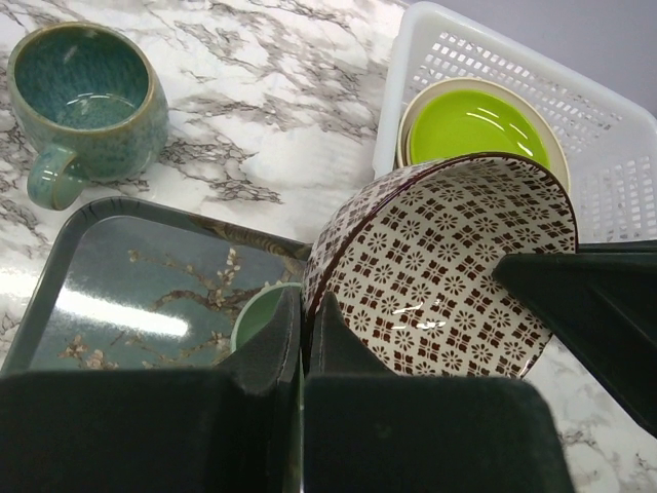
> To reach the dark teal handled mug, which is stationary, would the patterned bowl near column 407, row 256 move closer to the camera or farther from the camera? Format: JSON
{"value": "farther"}
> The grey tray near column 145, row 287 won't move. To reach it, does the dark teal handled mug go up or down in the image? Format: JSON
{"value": "down"}
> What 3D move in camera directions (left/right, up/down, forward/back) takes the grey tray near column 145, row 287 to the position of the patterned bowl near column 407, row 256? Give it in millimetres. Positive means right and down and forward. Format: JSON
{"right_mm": 190, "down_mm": -27, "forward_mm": -146}
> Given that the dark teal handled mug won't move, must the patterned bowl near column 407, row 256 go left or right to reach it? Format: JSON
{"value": "left"}
